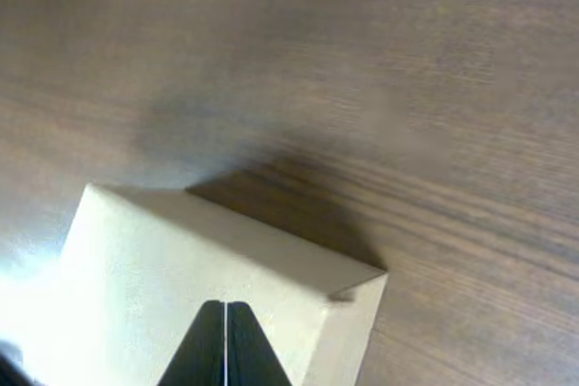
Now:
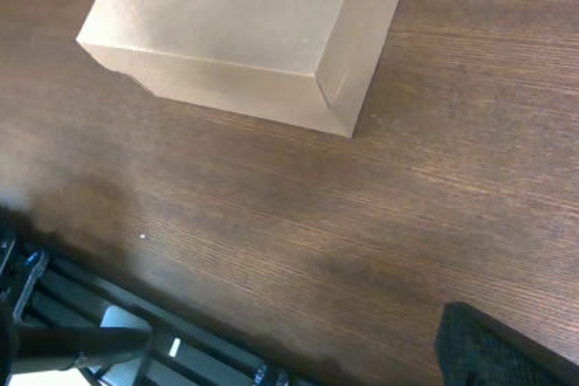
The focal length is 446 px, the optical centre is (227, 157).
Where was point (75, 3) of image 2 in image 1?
[64, 176]
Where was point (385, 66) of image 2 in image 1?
[369, 376]
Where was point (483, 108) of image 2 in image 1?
out of view
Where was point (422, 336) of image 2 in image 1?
out of view
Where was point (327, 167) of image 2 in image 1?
out of view
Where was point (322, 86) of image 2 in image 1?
out of view
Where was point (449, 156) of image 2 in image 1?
out of view
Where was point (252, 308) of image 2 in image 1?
out of view
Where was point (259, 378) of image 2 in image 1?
out of view
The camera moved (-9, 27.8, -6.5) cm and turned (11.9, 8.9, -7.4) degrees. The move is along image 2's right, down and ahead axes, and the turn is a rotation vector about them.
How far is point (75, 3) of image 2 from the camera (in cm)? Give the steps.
Same point in image 1: (64, 176)
Lens distortion: small
Corrected for the turn = (64, 176) rotated by (-11.9, -8.9, 7.4) degrees = (-33, 247)
Disparity in y = 247 − 3 = 244 px
Pixels from centre = 247 − 157 = 90 px
Depth = (focal length × move down − pixels from centre × move ahead) / disparity = (446 × 27.8 − 90 × (-6.5)) / 244 = (12398.8 − (-585)) / 244 = 12983.8 / 244 = 53.2 cm
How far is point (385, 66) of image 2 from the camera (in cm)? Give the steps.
Same point in image 1: (369, 376)
Lens distortion: small
Corrected for the turn = (369, 376) rotated by (-11.9, -8.9, 7.4) degrees = (272, 510)
Disparity in y = 510 − 66 = 444 px
Pixels from centre = 510 − 157 = 353 px
Depth = (focal length × move down − pixels from centre × move ahead) / disparity = (446 × 27.8 − 353 × (-6.5)) / 444 = (12398.8 − (-2294.5)) / 444 = 14693.3 / 444 = 33.1 cm
